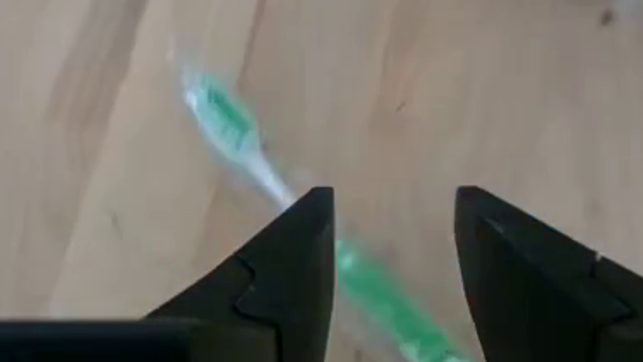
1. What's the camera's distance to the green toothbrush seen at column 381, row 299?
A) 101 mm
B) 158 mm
B) 158 mm
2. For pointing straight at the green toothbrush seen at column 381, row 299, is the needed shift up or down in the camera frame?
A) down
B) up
A) down
